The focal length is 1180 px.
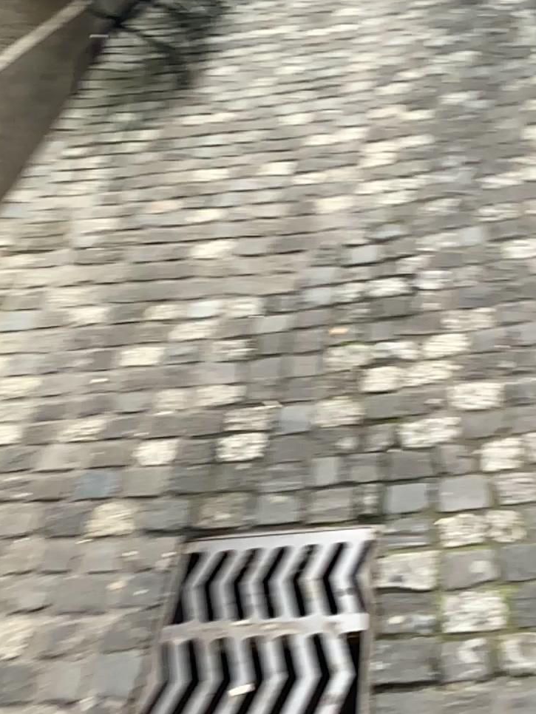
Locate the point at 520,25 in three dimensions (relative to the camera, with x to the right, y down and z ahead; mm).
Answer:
(936, -1237, 4502)

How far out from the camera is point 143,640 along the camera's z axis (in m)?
2.08

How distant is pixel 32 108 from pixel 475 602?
291 centimetres

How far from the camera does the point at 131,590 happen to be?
2206 millimetres

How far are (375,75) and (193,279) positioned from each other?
1.51 m

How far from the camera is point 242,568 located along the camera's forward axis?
2.21 m

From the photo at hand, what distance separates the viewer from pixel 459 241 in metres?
3.12

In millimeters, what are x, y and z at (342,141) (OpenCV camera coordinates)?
(242, -704, 3896)

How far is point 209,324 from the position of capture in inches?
119

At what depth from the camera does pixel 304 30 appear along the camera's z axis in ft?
16.3

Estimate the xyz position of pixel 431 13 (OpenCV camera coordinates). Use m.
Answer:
(0.66, -1.38, 4.84)

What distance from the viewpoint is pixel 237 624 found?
2084mm

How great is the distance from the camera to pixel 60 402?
9.21ft

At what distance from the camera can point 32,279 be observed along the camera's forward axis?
339 centimetres
